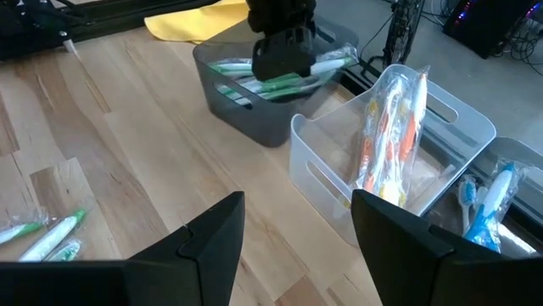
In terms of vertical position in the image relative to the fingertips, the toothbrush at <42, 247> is further down.
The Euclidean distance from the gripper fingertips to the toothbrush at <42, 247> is 26 cm.
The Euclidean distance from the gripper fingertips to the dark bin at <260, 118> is 21 cm.
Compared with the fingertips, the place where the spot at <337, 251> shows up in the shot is lower.
